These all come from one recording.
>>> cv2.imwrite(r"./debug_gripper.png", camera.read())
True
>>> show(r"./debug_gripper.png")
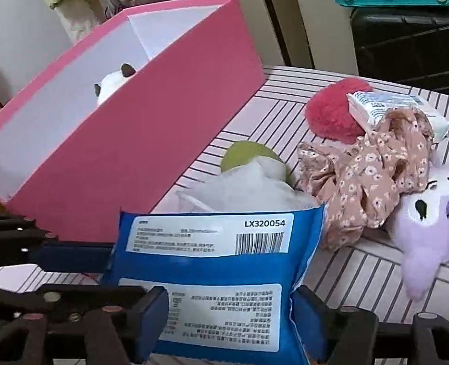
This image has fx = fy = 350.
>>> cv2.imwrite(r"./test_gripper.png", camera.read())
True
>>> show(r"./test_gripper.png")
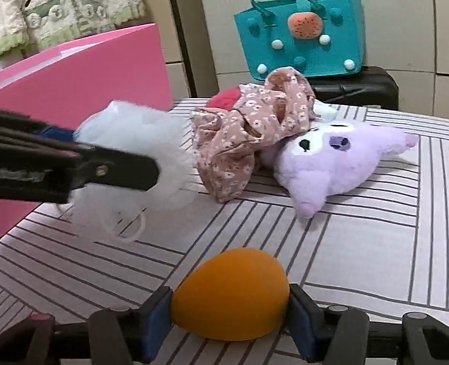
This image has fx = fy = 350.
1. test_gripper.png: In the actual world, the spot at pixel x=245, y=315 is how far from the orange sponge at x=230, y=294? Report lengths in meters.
0.010 m.
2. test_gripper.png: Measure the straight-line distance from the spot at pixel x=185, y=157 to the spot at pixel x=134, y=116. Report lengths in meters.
0.037 m.
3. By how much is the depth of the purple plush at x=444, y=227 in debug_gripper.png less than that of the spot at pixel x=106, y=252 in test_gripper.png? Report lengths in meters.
0.038 m.
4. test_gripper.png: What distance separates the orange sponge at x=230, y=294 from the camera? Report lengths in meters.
0.122 m.
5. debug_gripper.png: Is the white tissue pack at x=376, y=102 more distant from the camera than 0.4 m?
No.
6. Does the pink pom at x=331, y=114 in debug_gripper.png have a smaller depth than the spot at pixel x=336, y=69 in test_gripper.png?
Yes.
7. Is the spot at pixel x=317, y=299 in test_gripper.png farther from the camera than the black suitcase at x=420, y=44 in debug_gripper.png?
No.
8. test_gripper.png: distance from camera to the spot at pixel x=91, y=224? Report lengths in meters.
0.184 m.
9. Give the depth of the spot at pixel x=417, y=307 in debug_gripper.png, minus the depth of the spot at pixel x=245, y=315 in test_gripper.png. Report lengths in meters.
0.061 m.
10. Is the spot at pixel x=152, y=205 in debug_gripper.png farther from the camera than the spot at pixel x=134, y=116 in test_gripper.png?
Yes.
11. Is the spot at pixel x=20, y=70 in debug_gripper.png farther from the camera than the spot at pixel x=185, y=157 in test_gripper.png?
Yes.
